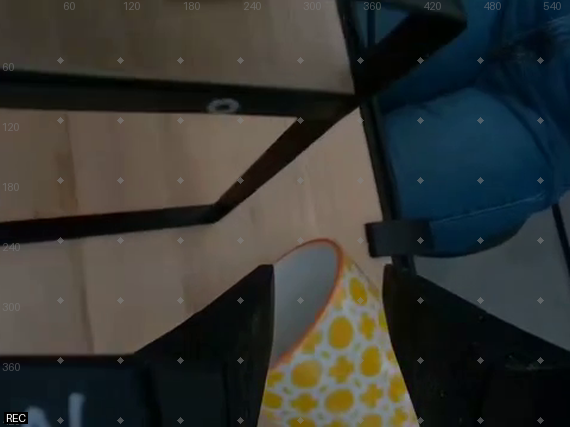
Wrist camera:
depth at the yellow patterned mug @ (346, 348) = 6.1 inches.
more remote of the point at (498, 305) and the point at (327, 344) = The point at (498, 305).
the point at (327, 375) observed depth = 6.1 inches.
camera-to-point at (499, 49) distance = 19.2 inches.
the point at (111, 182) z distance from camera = 8.4 inches.
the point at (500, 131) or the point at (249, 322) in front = The point at (249, 322).
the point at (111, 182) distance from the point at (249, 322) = 6.7 inches.
